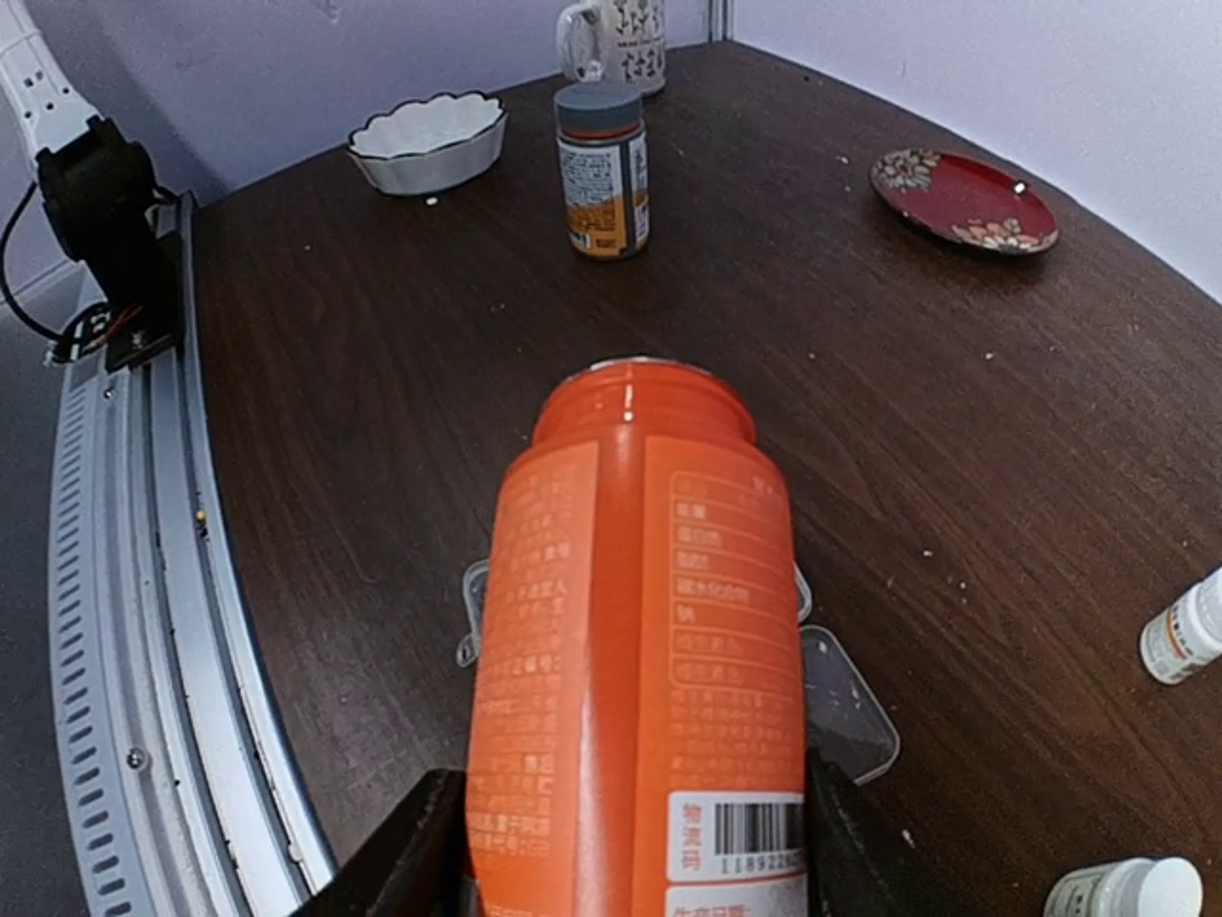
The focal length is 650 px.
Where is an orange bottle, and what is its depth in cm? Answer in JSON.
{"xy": [638, 734], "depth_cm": 7.1}
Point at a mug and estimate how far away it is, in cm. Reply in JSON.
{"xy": [608, 39], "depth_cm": 53.9}
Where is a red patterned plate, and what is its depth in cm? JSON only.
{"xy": [951, 195], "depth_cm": 44.7}
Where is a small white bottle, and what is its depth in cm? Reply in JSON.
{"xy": [1169, 644], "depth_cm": 20.2}
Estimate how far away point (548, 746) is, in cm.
7.2
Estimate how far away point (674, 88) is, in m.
0.618
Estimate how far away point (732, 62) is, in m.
0.684
